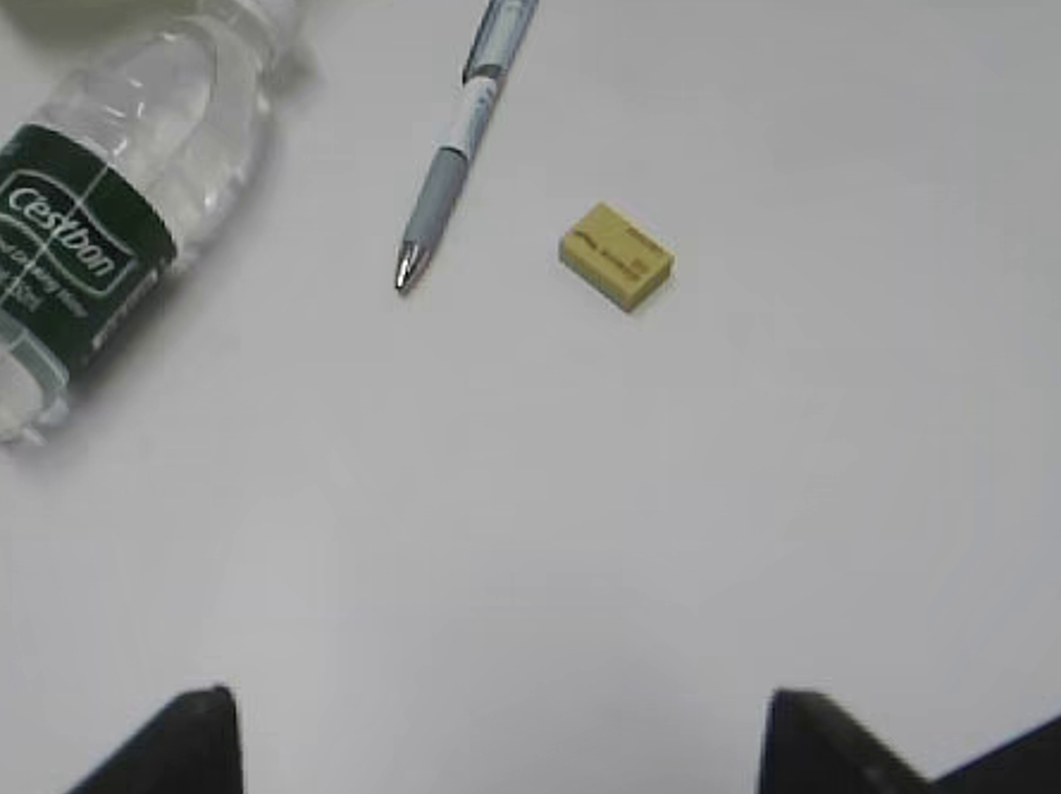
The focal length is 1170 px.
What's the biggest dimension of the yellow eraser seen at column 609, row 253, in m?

Looks like 0.033 m.

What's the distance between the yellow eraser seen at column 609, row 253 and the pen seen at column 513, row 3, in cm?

That's roughly 11.2 cm.

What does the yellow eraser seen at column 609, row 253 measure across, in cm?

It measures about 2.3 cm.

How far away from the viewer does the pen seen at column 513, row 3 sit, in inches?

The camera is 16.7 in from the pen seen at column 513, row 3.

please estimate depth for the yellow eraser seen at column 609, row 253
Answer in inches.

Maybe 14.9 in.

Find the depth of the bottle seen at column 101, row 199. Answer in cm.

34.3 cm or so.

